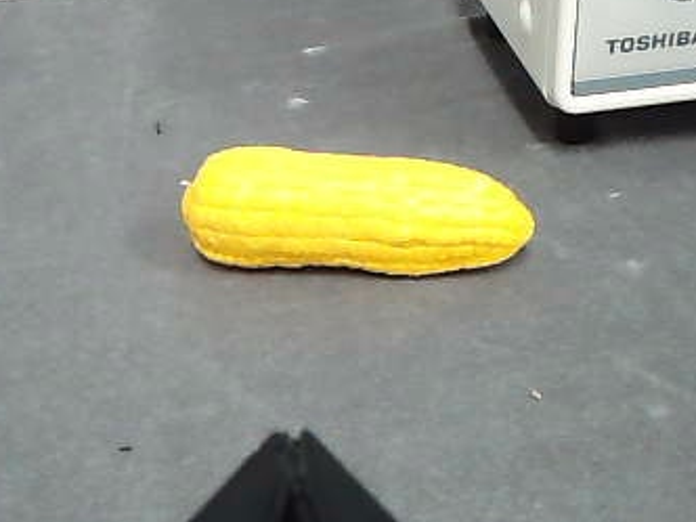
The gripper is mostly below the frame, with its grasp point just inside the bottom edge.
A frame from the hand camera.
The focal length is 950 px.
- forward TCP travel left to the yellow corn cob located at 263,206: 243 millimeters
- the yellow corn cob located at 263,206 offset left or right of the gripper: 11 millimeters left
